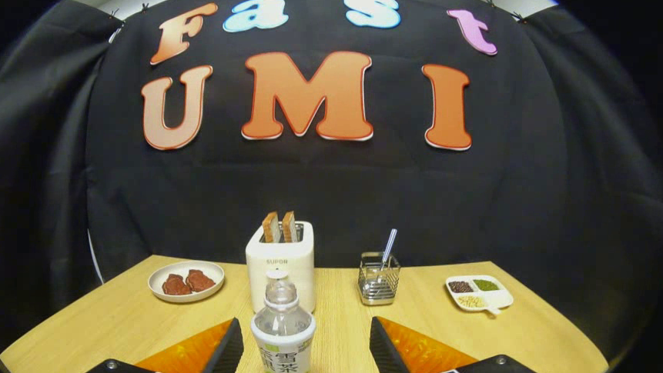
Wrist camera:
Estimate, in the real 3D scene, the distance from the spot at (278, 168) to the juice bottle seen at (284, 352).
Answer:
In the real scene, the spot at (278, 168) and the juice bottle seen at (284, 352) are separated by 55.0 centimeters, point to point.
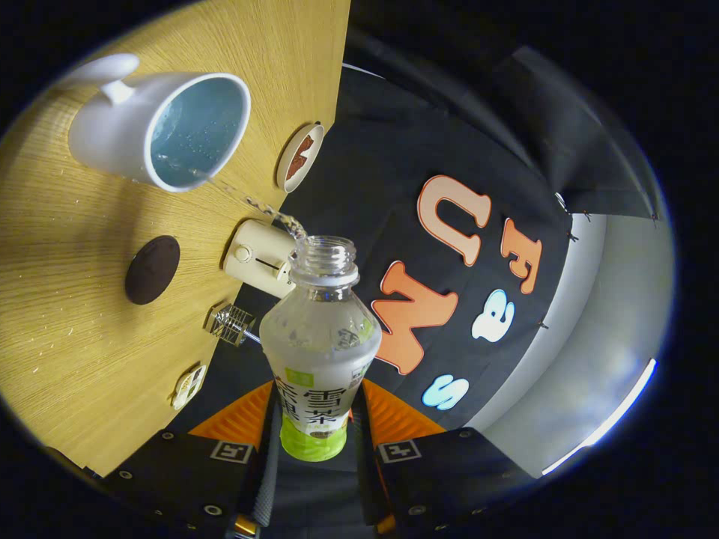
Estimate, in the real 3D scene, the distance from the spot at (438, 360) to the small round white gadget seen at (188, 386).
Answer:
In the real scene, the spot at (438, 360) and the small round white gadget seen at (188, 386) are separated by 83.0 centimeters, point to point.
